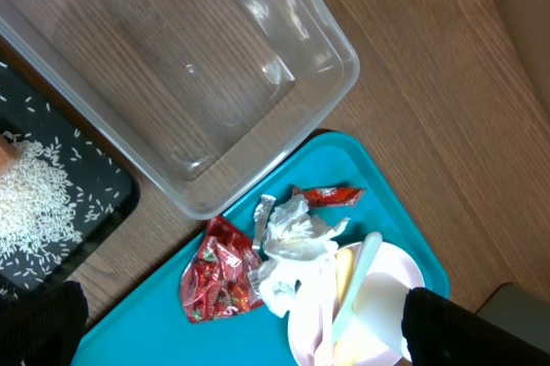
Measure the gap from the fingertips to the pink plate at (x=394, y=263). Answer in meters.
It measures 0.367 m.
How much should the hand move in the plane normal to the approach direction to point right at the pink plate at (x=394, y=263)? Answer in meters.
The gripper should go 0.182 m right and 0.196 m down.
